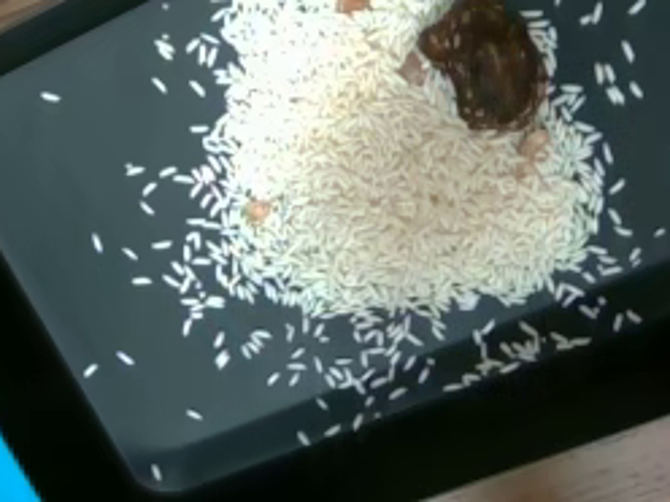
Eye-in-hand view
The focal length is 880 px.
Query: How far does the camera sit from the spot at pixel (598,112)? [millimetres] A rough figure will do. Leave out the unit.
Result: 279
Query: Between the spot at pixel (374,425) and the spot at pixel (582,395), how far is it? [millimetres] A rough figure will do. Leave out the unit.
Result: 72
Query: Depth of the spot at pixel (71,306) from the viewer? [millimetres] A rough figure will do. Leave out the unit.
Result: 310
Query: Please report the distance between the lens and the spot at pixel (176,71). [millimetres] A rough figure will do. Leave out the unit.
Result: 279
Query: camera to the spot at pixel (374,425) distance pls
[millimetres] A rough figure will do. Leave out the unit.
Result: 321
Query: Measure the straight-line distance from the spot at pixel (71,306) to the spot at pixel (255,66). [millimetres] A rough figure will do. Leave out the unit.
Result: 110
Query: Could you estimate how far the spot at pixel (582,395) is from the camera? [millimetres] A rough figure will do. Leave out the unit.
Result: 302
Query: Give the depth of the spot at pixel (179,155) relative to the camera. [millimetres] A rough figure will do. Leave out the unit.
Result: 289
